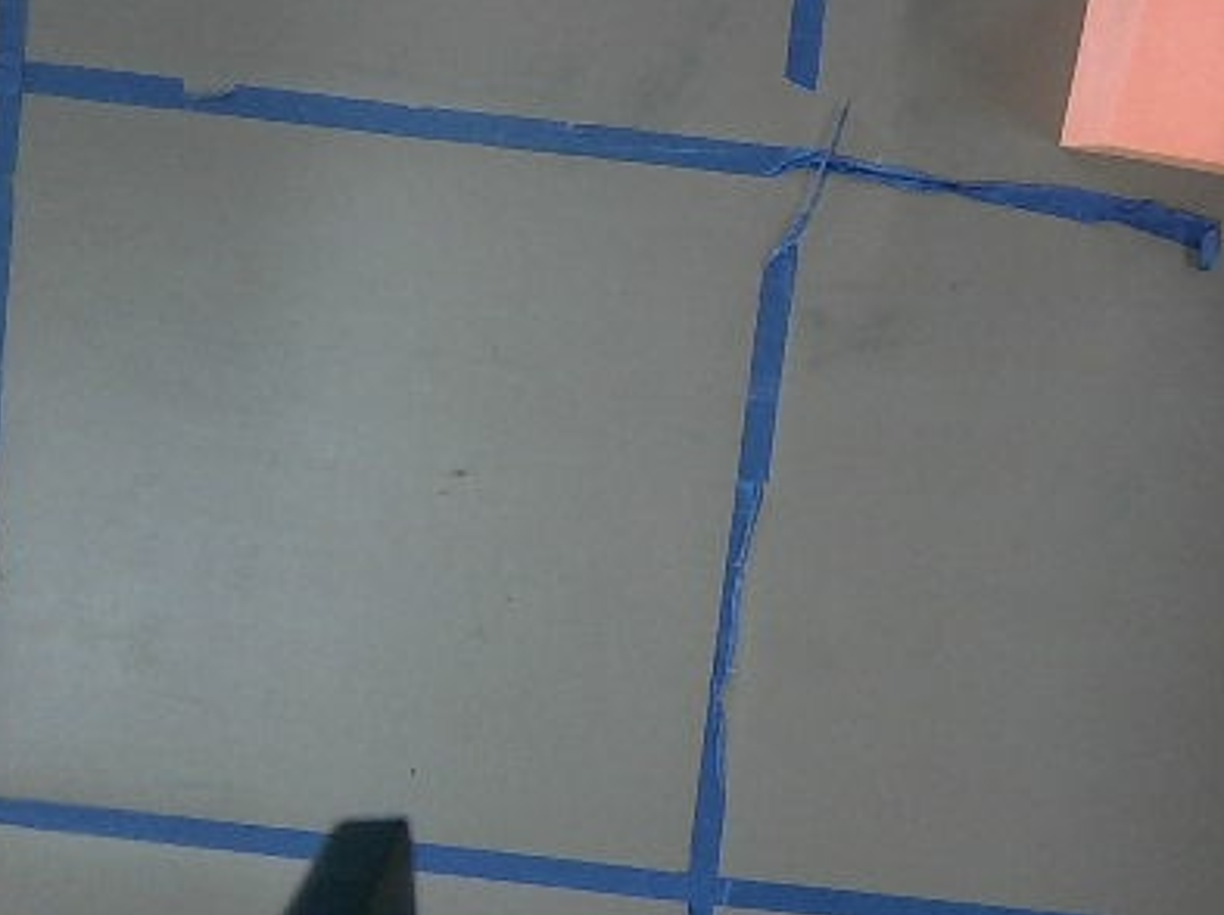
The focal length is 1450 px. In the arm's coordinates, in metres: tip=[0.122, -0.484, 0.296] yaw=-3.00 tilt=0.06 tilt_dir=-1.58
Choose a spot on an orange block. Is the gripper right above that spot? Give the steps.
Orange block: pixel (1213, 23)
Spot straight below the gripper: (776, 467)
Error right in the image ≈ 0.118 m
Error up in the image ≈ 0.127 m
Image right, in the arm's axes = (cos(yaw), sin(yaw)) = (cos(-3.00), sin(-3.00)) = (-0.990, -0.141)
Image up, in the arm's axes = (-sin(yaw), cos(yaw)) = (0.141, -0.990)
Move = error right × image right + error up × image up = 0.118 × (-0.990, -0.141) + 0.127 × (0.141, -0.990) = (-0.099, -0.142) m
New position = tip + move = (0.122, -0.484) + (-0.099, -0.142) = (0.023, -0.626) m
Length of the move = √((-0.099)² + (-0.142)²) = 0.173 m
Lined up (within 0.02 m)? 0.173 ≥ 0.02, so no
